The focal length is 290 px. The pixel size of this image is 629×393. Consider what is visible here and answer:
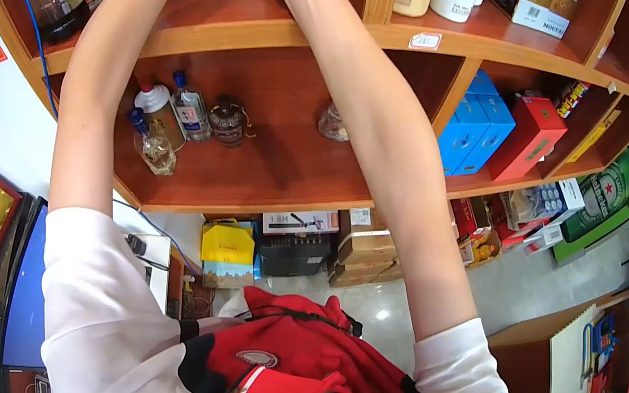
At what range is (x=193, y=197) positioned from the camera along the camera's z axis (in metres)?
0.69

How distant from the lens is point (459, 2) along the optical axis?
283 millimetres

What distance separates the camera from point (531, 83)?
704 millimetres

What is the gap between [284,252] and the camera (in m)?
1.19

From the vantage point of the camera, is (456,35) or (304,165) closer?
(456,35)

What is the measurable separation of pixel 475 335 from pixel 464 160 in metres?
0.65

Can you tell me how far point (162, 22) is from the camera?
255 millimetres

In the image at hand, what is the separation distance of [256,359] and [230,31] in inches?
13.98

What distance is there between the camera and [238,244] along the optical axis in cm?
130.3

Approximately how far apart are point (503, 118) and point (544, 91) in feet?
1.34

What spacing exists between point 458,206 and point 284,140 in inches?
37.42

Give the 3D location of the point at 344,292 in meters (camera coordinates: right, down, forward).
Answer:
(0.186, 0.568, 1.657)

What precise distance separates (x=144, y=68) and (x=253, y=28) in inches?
18.92

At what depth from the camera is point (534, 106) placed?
0.59 metres

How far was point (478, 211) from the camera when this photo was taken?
1203 millimetres

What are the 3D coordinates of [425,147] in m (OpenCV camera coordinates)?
(0.094, -0.038, 0.231)

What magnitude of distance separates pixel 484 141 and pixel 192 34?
0.69m

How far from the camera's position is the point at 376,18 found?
0.27 meters

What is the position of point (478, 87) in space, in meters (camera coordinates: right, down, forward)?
(0.443, -0.262, 0.638)
